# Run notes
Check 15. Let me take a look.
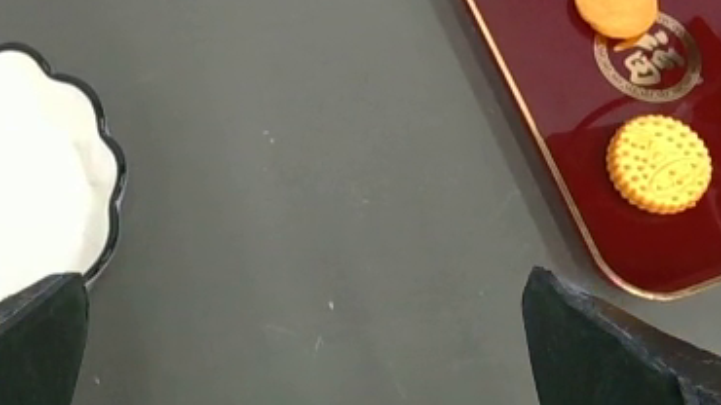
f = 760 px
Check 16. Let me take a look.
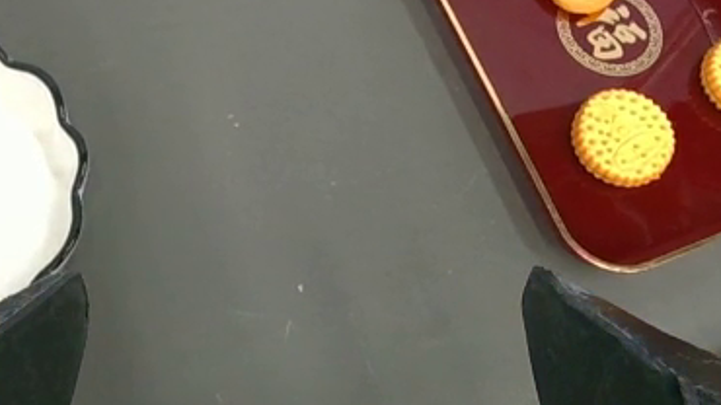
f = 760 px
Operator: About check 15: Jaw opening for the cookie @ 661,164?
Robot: The span of the cookie @ 661,164 from edge to edge is 5 centimetres.
